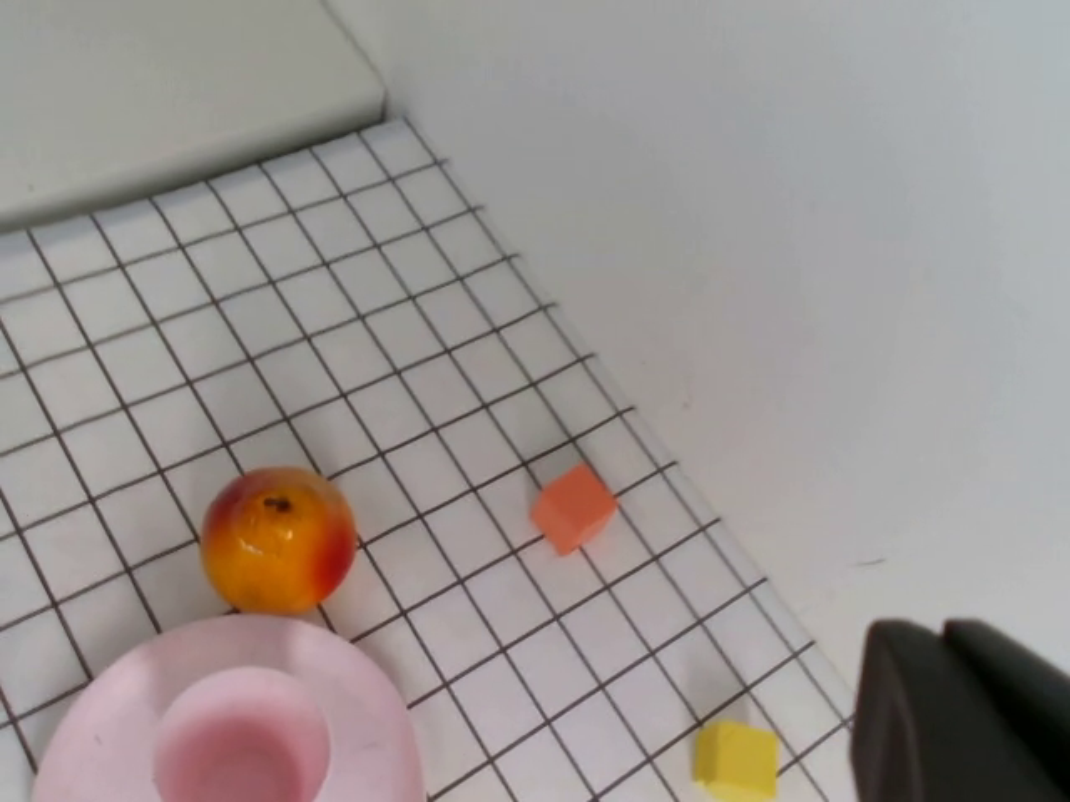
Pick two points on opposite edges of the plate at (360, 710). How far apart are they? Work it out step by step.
True size ≈ 17.2 cm
Edges: (72, 708), (405, 708)
Size in the image = 405 − 72 = 333 px
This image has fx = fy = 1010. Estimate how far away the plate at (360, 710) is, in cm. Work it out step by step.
Distance = focal length × true size / size in the image = 1010 × 17.2 / 333 = 52.2 cm
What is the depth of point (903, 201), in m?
0.44
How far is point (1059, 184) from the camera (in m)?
0.37
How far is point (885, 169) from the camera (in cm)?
43.7
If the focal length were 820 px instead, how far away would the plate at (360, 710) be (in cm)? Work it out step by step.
Distance = focal length × true size / size in the image = 820 × 17.2 / 333 = 42.4 cm
